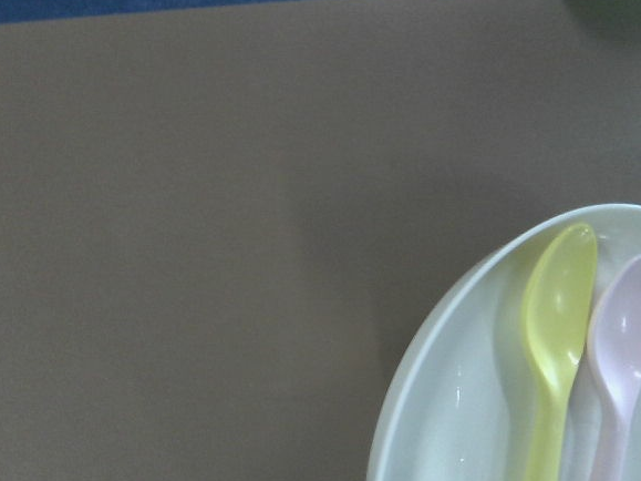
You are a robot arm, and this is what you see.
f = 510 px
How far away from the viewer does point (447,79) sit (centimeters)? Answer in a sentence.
Point (447,79) has a depth from the camera of 21.2 centimeters.

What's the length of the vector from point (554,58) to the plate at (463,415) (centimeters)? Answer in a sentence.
The plate at (463,415) lies at a distance from point (554,58) of about 15.7 centimeters.

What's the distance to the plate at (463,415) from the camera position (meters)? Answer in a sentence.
The plate at (463,415) appears at a camera distance of 0.175 meters.

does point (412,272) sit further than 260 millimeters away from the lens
no

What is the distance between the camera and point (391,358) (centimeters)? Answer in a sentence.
From the viewpoint of this photo, point (391,358) is 21.0 centimeters away.

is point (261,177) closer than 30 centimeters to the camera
yes

